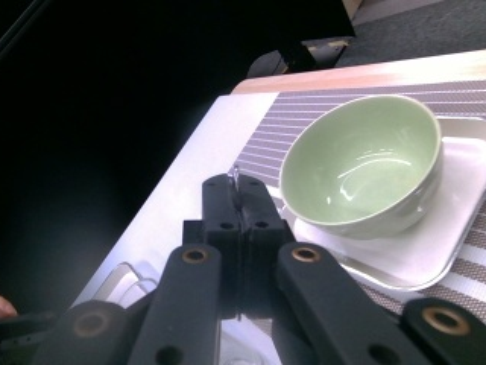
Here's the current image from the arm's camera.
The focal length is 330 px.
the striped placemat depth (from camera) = 8.2 inches
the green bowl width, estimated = 4.7 inches
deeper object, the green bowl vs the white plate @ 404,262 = the green bowl
